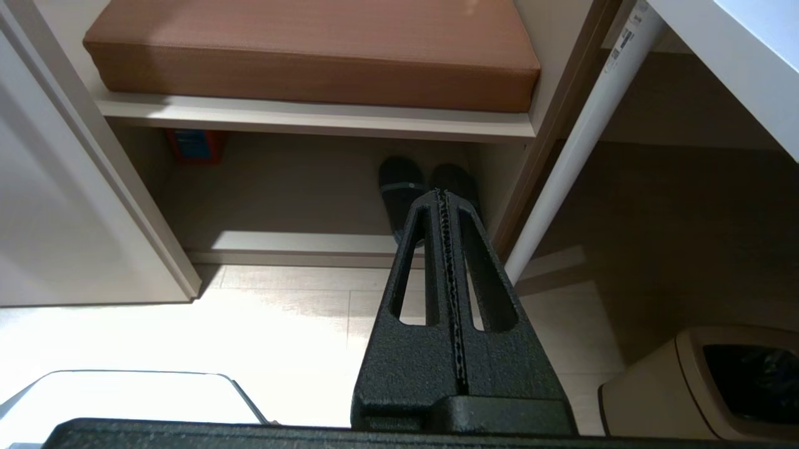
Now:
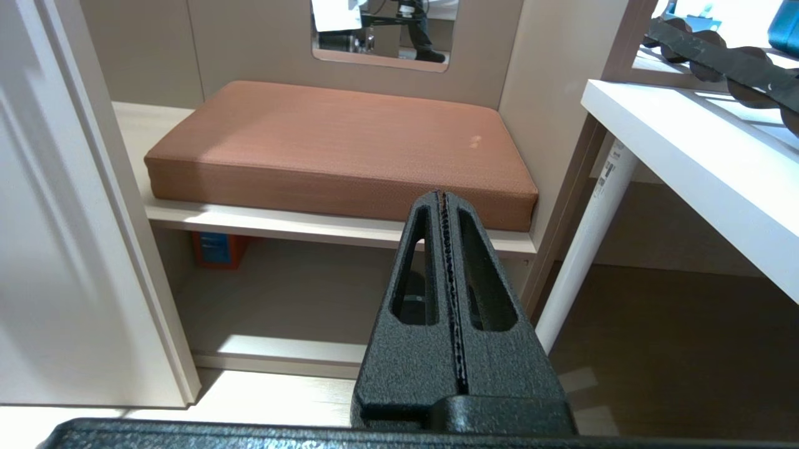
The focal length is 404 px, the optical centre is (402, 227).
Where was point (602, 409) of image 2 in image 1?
[588, 283]
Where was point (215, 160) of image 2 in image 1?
[168, 42]
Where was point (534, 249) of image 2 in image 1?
[533, 133]
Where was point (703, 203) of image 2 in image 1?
[742, 82]
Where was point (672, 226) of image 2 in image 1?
[679, 98]
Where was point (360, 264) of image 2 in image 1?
[348, 152]
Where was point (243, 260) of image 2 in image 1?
[224, 153]
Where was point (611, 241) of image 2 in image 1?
[612, 116]
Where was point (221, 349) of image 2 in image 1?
[215, 246]
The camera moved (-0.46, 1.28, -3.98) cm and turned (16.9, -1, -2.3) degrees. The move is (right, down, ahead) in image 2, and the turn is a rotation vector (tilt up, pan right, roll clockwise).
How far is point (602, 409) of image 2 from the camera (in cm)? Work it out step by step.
Match in image 1: (588, 283)
Lens distortion: small
With the camera's turn undone = (588, 283) rotated by (-16.9, 1, 2.3) degrees = (610, 423)
Shift in y = 423 - 409 = 14 px
Pixels from centre = 423 - 227 = 196 px
Depth = (focal length * move down - pixels from centre * move ahead) / shift = (404 * 1.28 - 196 * (-3.98)) / 14 = (517.12 - (-780.08)) / 14 = 1297.2 / 14 = 92.7 cm
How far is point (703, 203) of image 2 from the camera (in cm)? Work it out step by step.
Match in image 1: (742, 82)
Lens distortion: small
With the camera's turn undone = (742, 82) rotated by (-16.9, 1, 2.3) degrees = (738, 219)
Shift in x = 738 - 703 = 35 px
Pixels from centre = 738 - 402 = 336 px
Depth = (focal length * move right - pixels from centre * move ahead) / shift = (404 * (-0.46) - 336 * (-3.98)) / 35 = (-185.84 - (-1337.28)) / 35 = 1151.44 / 35 = 32.9 cm
